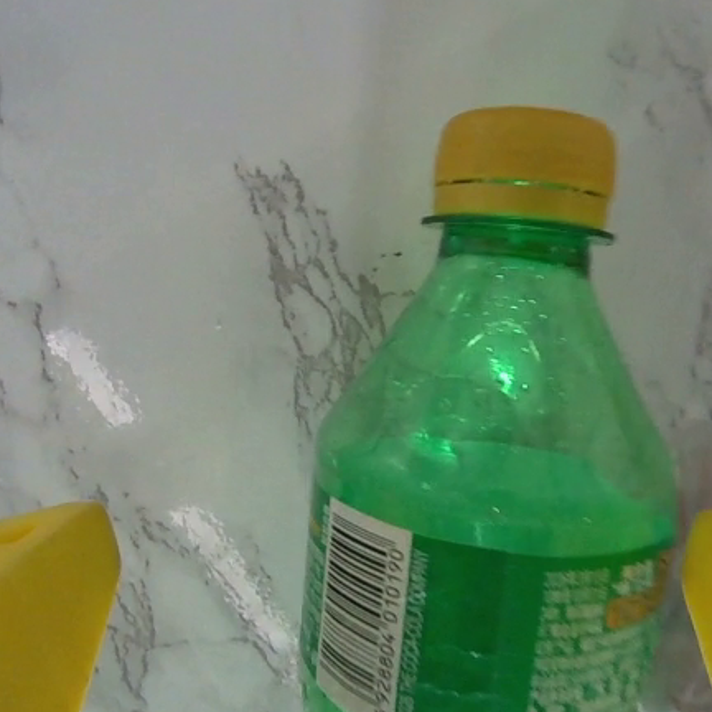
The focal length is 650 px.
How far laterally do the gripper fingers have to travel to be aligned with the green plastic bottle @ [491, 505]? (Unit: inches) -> Right by 0.5 in
